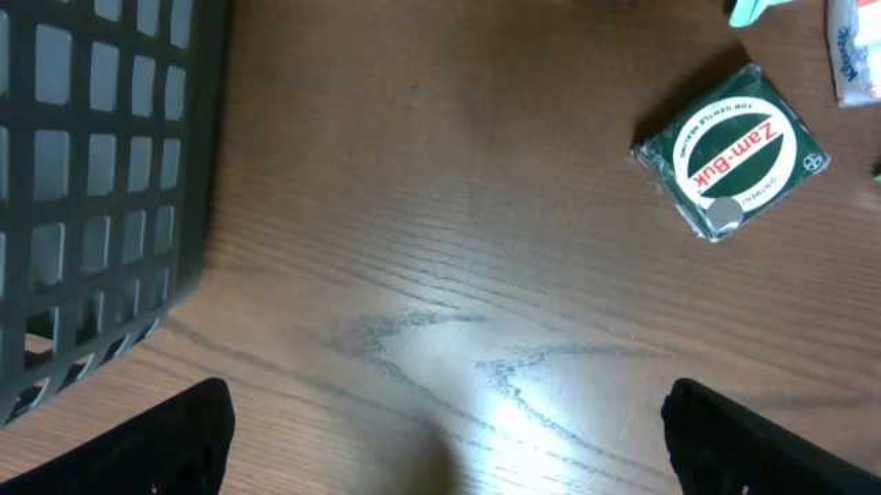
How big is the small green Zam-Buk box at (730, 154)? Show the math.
True size ~ 6.1 cm
Edge pixels: (694, 105), (768, 206)
Apparent size = sqrt((768 - 694)**2 + (206 - 105)**2) = 125 px
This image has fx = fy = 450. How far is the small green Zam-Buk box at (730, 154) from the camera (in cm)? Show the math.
Depth = focal length * true size / apparent size = 450 * 6.1 / 125 = 22.0 cm
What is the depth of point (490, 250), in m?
0.268
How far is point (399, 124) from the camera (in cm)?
26.5
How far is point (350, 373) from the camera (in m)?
0.299
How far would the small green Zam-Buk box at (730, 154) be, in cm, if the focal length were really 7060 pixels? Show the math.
Depth = focal length * true size / apparent size = 7060 * 6.1 / 125 = 344.5 cm
